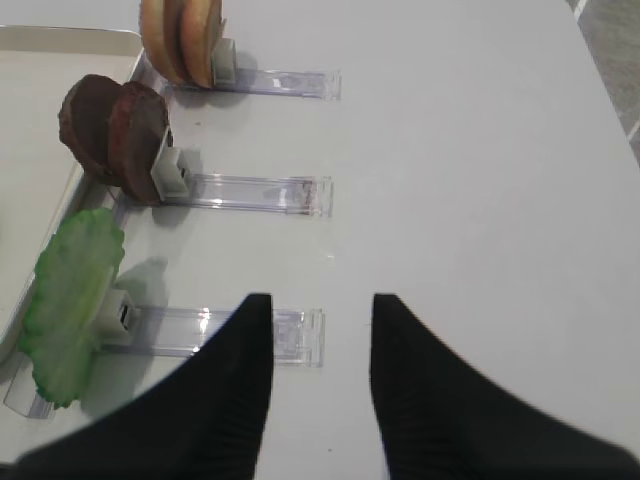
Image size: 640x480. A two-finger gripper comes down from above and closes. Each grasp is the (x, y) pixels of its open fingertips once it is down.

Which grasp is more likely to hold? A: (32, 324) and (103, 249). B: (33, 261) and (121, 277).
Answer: B

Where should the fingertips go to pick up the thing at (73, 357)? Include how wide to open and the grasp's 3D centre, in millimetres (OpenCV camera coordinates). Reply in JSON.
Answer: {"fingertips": [[21, 283], [118, 286]], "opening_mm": 54, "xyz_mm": [-141, 34, 275]}

